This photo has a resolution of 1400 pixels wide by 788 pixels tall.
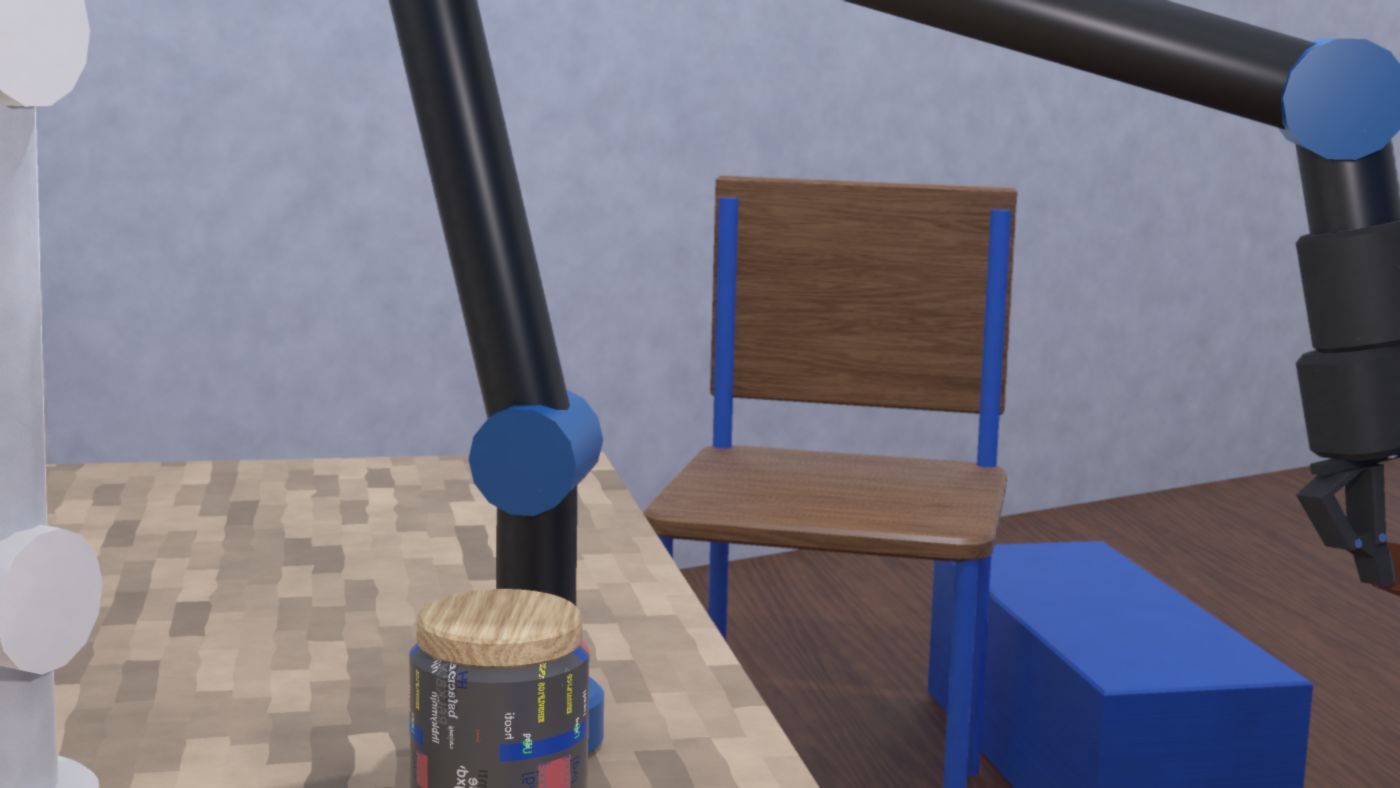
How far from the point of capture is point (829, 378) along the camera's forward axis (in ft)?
8.569

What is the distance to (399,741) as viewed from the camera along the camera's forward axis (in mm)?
1106

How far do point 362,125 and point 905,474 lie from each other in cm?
118.4

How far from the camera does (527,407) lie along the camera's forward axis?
1.041 meters

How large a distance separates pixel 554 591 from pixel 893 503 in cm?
134.1

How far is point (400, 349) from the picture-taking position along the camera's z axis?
10.594 ft

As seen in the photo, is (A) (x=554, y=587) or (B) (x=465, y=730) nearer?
(B) (x=465, y=730)

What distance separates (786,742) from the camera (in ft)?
3.671

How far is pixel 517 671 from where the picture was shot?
87.2cm

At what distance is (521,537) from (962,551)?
1228mm

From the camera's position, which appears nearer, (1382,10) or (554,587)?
(554,587)

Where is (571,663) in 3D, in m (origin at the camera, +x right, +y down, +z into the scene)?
(-0.062, 0.130, 0.890)

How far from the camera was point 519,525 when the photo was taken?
1060 mm

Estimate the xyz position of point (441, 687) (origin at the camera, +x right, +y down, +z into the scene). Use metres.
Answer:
(-0.123, 0.140, 0.875)

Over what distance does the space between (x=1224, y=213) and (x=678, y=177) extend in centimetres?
152.9

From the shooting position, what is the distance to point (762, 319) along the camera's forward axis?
8.582 feet
